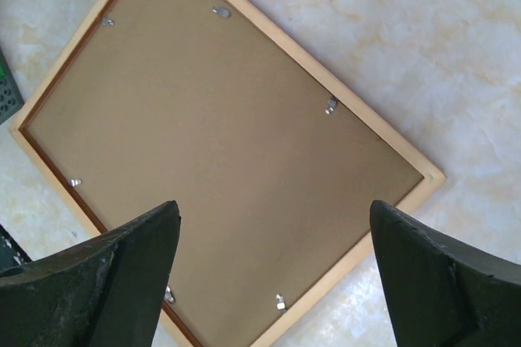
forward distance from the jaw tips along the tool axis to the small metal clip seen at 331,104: 7.5 inches
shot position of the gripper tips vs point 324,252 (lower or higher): Higher
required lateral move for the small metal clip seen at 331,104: Right
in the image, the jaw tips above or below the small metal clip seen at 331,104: Below
